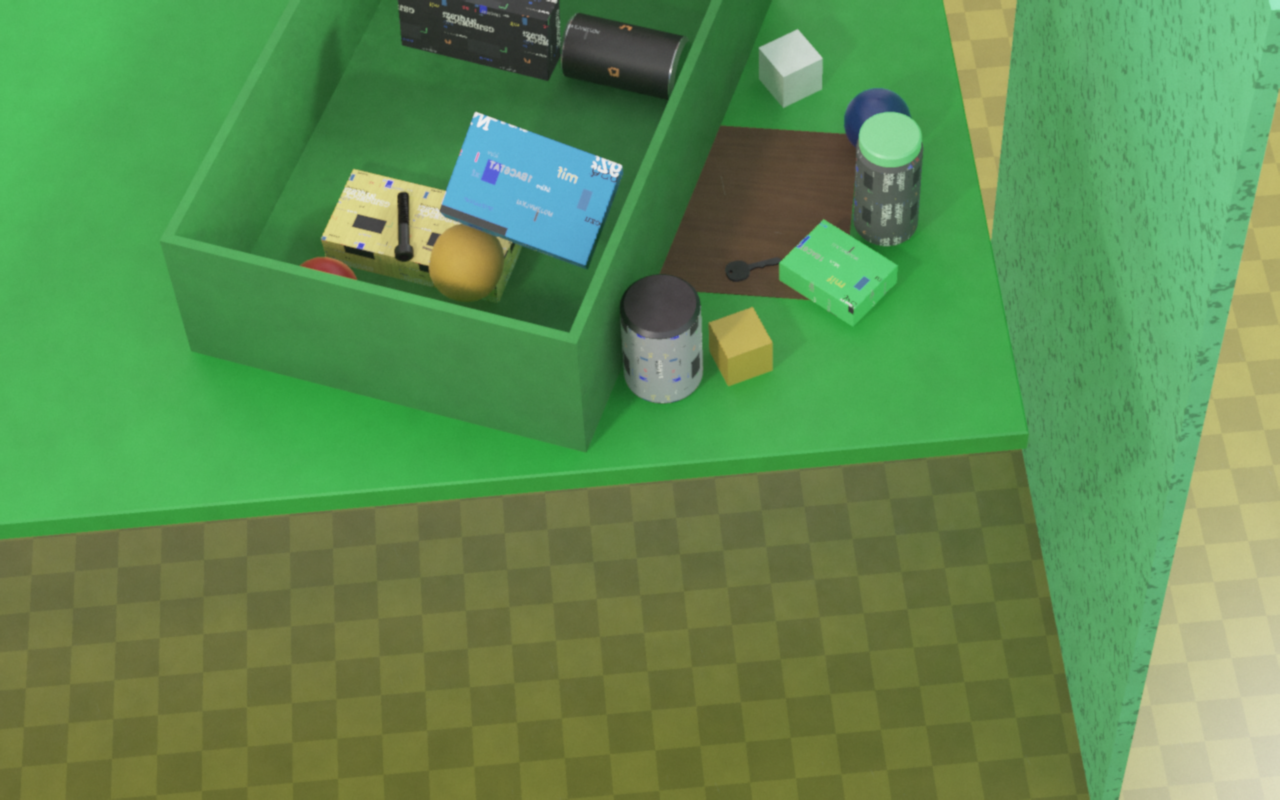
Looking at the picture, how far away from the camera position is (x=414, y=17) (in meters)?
2.783

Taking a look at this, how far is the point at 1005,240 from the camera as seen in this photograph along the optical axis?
11.640 feet

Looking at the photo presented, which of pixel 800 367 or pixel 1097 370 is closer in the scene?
pixel 800 367

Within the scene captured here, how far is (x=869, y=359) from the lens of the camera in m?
2.643

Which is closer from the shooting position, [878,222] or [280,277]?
[280,277]

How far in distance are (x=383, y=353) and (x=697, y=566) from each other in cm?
99.3

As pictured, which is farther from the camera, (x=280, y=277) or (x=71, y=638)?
(x=71, y=638)

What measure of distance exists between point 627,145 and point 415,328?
0.390 meters

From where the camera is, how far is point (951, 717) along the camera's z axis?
334.6 centimetres

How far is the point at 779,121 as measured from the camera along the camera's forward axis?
281.7 centimetres

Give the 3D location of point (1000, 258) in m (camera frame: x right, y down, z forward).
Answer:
(0.463, -0.182, 3.603)

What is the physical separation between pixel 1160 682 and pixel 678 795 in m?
0.596

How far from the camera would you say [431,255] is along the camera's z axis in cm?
261.7

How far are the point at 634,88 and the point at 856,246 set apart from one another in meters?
0.298

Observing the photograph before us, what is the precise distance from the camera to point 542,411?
8.403ft

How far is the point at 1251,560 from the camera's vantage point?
3.457 metres

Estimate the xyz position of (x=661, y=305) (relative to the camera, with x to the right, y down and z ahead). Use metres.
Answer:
(0.020, -0.086, 2.551)
